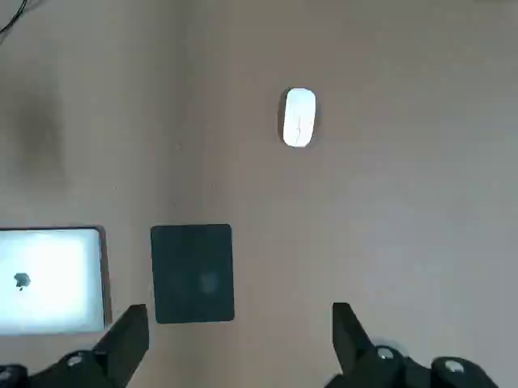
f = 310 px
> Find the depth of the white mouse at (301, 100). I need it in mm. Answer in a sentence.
The distance between the lens and the white mouse at (301, 100) is 601mm.
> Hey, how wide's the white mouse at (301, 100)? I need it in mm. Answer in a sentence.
Edge to edge, the white mouse at (301, 100) spans 60mm.
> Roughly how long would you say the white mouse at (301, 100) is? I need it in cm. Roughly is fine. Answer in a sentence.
Measured along its longest side, the white mouse at (301, 100) is about 11cm.
